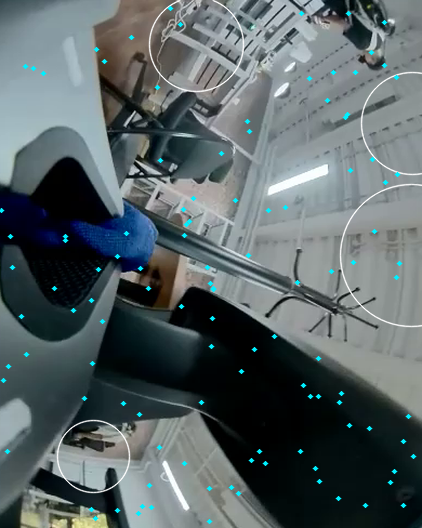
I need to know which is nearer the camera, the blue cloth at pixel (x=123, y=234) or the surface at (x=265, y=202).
The blue cloth at pixel (x=123, y=234).
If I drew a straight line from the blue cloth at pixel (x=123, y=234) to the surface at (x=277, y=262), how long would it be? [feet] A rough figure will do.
Approx. 10 ft.
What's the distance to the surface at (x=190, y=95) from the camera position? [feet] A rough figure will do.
Approx. 2 ft.
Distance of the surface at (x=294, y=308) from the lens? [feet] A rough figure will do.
Approx. 8 ft.
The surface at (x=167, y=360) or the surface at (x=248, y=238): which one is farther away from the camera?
The surface at (x=248, y=238).
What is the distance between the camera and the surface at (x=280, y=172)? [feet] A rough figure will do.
Approx. 10 ft.
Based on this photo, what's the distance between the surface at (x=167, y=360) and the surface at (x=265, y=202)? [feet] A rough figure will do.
Approx. 12 ft.
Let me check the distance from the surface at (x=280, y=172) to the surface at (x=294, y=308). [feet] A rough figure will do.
Approx. 9 ft.
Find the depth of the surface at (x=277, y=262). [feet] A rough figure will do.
Approx. 9 ft.
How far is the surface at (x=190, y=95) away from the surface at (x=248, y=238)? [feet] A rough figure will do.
Approx. 9 ft.
